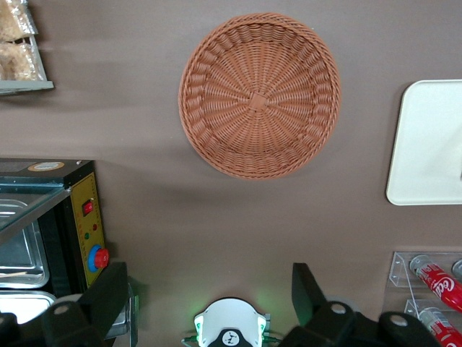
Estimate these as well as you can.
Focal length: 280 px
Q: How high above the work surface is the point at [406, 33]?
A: about 0.000 m
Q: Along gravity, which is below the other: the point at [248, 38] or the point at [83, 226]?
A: the point at [248, 38]
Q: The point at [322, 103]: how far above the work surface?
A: about 0.031 m
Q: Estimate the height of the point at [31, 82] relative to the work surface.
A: about 0.036 m
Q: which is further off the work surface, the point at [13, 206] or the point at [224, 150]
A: the point at [13, 206]
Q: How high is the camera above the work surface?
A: about 0.579 m
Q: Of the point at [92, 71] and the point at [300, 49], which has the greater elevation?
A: the point at [300, 49]
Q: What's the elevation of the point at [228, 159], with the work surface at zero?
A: about 0.035 m
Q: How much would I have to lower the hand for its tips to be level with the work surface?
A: about 0.442 m
